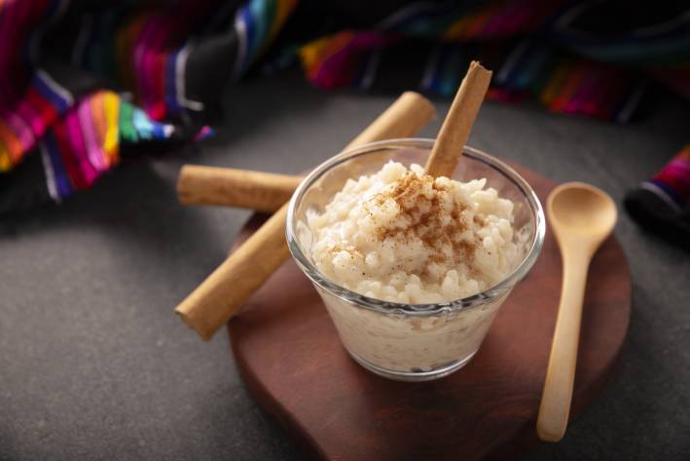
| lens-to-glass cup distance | 35.8cm |
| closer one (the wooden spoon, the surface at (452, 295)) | The surface at (452, 295) |
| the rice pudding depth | 36.4cm |
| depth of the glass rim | 34.6cm |
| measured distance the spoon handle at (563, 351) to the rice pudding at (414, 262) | 6.4cm |
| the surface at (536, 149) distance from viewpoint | 53.8cm |
